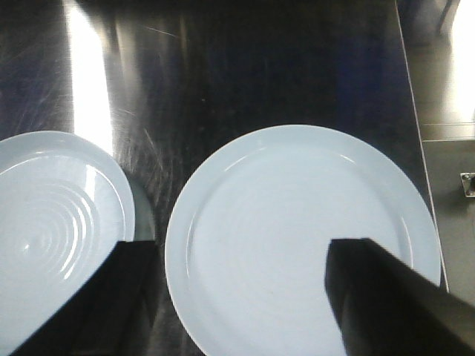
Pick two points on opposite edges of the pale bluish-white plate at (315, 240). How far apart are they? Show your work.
True size: about 18.6 cm
Endpoints: (166, 240), (438, 240)
Apparent size = 438 - 166 = 272 px
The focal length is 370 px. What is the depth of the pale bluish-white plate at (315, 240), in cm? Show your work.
Distance from the camera = focal length * true size / apparent size = 370 * 18.6 / 272 = 25.3 cm
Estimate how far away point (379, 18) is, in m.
0.35
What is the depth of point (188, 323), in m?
0.24
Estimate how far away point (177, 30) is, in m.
0.38
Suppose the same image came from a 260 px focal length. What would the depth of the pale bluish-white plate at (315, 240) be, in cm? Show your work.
Distance from the camera = focal length * true size / apparent size = 260 * 18.6 / 272 = 17.8 cm
